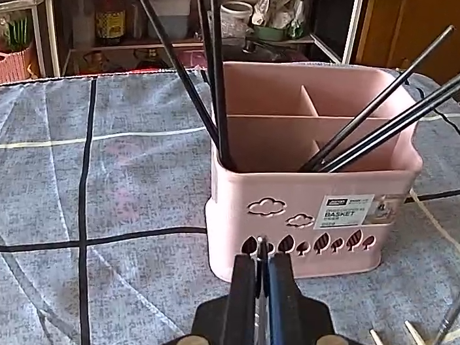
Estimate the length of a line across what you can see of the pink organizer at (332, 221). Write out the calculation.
Physical size ≈ 17.1 cm
Opposite edges: (312, 276), (316, 65)
Size in pixels = √((316 - 312)² + (276 - 65)²) = 211 px
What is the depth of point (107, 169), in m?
0.388
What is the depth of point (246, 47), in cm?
137.9
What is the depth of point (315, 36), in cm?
163.2
